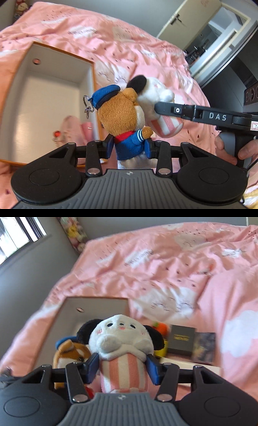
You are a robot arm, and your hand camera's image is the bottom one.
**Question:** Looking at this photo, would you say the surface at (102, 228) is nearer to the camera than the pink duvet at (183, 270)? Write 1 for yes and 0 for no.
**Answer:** 0

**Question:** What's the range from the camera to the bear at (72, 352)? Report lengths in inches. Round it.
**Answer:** 7 in

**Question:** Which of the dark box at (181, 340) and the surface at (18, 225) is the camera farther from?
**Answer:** the surface at (18, 225)

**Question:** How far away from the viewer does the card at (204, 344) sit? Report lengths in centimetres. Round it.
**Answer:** 34 cm

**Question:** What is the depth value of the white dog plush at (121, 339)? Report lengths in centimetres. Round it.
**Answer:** 13 cm

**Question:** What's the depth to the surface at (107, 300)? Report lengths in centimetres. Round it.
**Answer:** 43 cm

